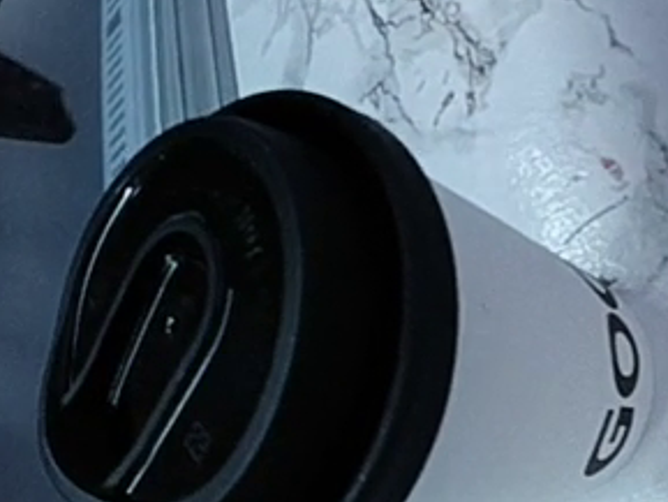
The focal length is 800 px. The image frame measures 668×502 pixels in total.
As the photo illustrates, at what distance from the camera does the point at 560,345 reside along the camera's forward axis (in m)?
0.145

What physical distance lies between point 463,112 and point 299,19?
111 millimetres

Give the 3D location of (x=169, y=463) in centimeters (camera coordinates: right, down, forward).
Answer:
(-2.5, 3.2, 11.5)

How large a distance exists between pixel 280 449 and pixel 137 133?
1.151 feet

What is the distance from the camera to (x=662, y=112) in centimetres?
20.2

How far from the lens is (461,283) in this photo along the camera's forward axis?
11.9 cm

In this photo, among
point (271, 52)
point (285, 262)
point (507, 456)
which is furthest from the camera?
point (271, 52)

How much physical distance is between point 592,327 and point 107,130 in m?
0.361

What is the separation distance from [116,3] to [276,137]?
0.421 meters

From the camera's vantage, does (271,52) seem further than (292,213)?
Yes

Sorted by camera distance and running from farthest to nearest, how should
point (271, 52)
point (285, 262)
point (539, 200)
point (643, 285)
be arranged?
point (271, 52) → point (539, 200) → point (643, 285) → point (285, 262)

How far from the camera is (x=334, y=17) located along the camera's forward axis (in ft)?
1.039

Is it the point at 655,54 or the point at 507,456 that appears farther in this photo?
the point at 655,54

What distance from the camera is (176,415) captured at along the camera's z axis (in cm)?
11.5

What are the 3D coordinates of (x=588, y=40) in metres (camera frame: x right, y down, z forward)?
(0.076, -0.063, 0.224)

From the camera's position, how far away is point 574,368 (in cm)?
14.8

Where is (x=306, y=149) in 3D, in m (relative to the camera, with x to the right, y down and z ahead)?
(-0.004, -0.016, 0.123)

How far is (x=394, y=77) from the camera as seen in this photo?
28.3cm

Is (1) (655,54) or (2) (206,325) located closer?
(2) (206,325)

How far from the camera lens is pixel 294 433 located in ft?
0.340

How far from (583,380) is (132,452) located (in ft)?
0.285

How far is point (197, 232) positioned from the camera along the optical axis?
0.422ft

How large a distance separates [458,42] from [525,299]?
0.147m
